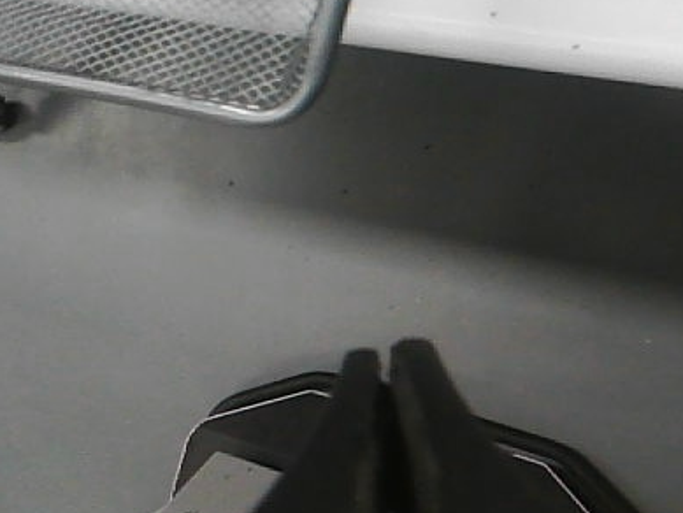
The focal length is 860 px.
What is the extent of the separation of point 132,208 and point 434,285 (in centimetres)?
46.7

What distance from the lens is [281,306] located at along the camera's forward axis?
45.90 inches

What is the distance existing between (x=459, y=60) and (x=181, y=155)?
0.958 metres

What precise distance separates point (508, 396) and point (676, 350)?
20.1 centimetres

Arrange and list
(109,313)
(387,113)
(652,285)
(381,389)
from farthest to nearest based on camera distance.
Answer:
1. (109,313)
2. (387,113)
3. (652,285)
4. (381,389)

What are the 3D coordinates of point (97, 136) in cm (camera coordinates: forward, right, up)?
(129.5, -36.2, 17.9)

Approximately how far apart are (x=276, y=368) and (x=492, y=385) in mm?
289

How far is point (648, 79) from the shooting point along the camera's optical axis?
293mm

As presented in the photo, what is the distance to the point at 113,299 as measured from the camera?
4.165 feet

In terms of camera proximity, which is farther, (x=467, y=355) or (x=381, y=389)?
(x=467, y=355)

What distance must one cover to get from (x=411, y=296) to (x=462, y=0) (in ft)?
2.627

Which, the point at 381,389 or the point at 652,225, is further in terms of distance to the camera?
the point at 652,225

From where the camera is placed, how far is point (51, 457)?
129.7cm

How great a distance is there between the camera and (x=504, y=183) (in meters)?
1.060

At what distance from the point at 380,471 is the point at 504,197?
3.276 ft

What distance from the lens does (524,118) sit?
3.448ft

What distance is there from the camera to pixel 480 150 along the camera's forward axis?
1072 millimetres

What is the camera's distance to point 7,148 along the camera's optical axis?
135.4 cm

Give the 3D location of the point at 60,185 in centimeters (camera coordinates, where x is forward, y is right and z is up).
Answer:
(131.4, -41.9, 10.8)

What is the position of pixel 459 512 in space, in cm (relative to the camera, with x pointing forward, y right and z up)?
(7.5, 1.0, -2.1)

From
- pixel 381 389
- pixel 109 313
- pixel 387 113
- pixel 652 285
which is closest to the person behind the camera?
pixel 381 389

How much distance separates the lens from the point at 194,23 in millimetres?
355

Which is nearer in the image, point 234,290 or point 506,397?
point 506,397
